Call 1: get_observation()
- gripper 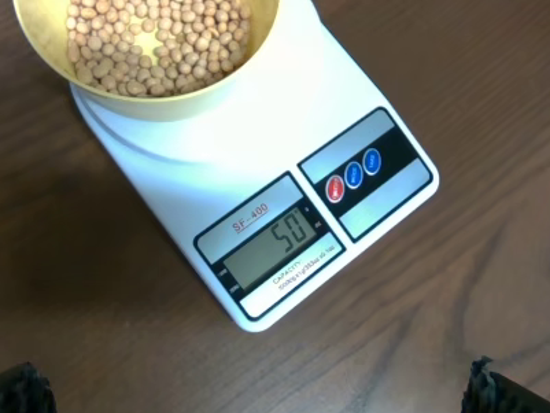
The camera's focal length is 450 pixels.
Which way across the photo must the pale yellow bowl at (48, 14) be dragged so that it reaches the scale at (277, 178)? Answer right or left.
Right
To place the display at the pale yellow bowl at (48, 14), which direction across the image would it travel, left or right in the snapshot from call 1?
Left
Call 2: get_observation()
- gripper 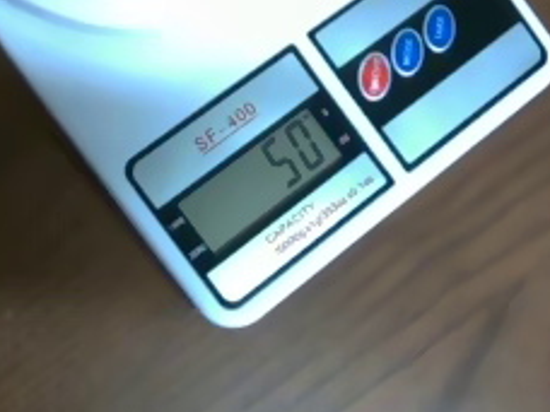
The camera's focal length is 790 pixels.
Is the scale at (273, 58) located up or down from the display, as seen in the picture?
Up
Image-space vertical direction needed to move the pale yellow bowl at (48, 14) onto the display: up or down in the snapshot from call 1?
Down
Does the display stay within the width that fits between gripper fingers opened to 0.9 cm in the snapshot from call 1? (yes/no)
No
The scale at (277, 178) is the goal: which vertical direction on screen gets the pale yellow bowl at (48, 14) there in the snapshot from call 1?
Down
